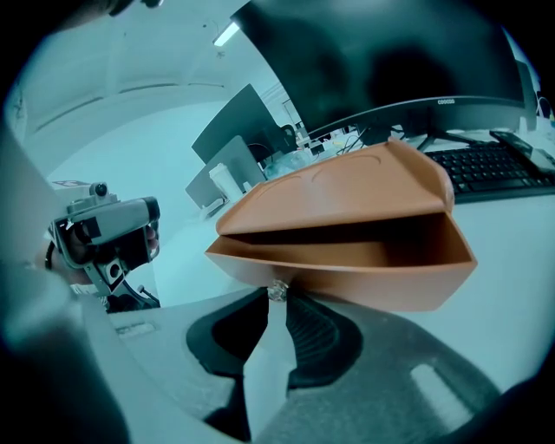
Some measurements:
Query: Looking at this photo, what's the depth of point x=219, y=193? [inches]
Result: 31.3 inches.
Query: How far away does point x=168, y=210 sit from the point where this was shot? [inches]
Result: 55.7 inches.
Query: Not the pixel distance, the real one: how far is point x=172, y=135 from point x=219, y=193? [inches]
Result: 64.6 inches.
